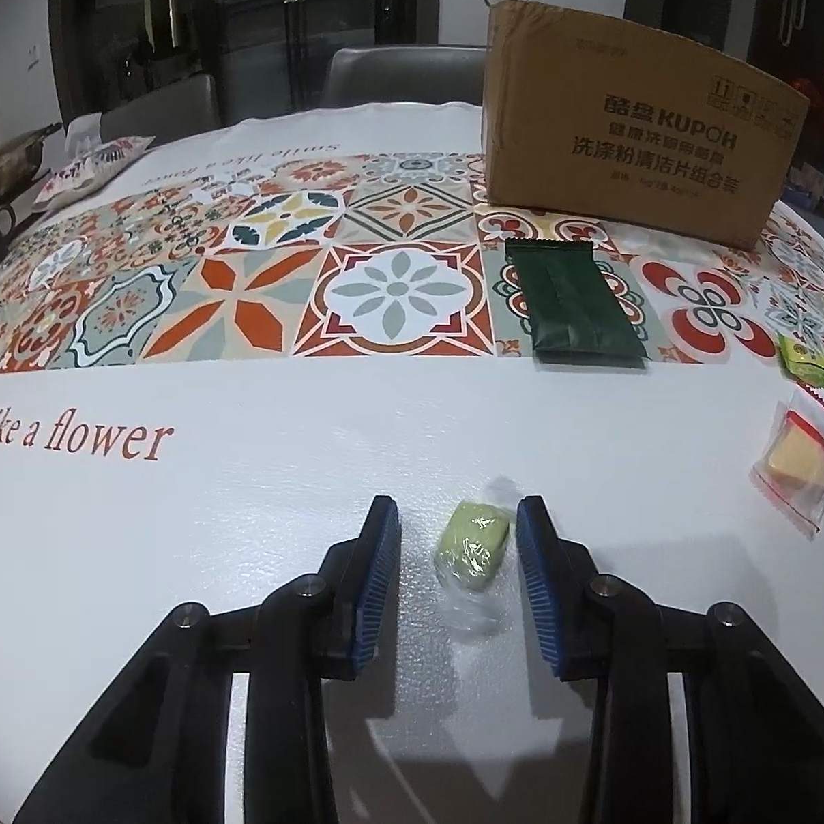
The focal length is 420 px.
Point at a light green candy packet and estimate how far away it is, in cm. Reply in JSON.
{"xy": [475, 536], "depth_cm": 12.1}
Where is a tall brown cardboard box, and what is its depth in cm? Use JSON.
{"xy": [611, 118], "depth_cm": 20.8}
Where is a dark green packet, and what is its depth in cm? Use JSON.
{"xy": [577, 320], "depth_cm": 18.1}
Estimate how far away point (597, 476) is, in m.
0.142
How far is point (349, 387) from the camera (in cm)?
16.3
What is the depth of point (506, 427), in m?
0.154
